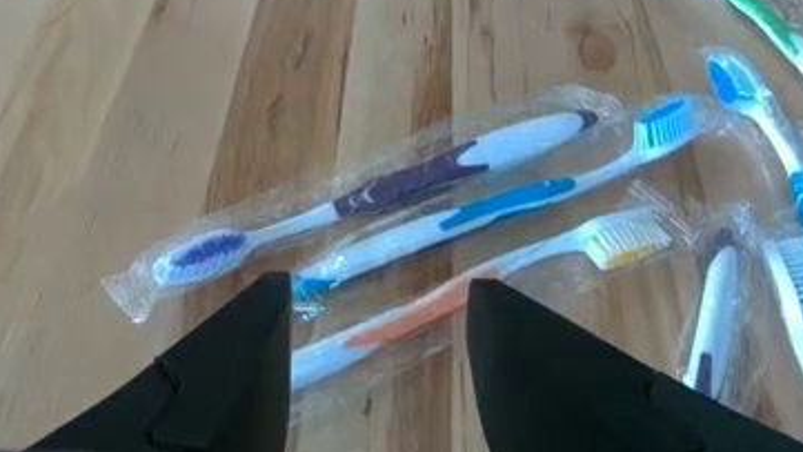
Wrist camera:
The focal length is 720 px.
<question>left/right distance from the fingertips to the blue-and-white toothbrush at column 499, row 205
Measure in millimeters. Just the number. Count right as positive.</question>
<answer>+54</answer>
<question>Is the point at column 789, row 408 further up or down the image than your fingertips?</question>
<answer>down</answer>
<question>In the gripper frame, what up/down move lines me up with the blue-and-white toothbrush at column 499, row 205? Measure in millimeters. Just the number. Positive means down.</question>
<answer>+35</answer>
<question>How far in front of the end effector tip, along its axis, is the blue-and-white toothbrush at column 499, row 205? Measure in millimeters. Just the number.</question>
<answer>142</answer>
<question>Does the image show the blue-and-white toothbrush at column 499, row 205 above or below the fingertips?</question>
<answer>above</answer>
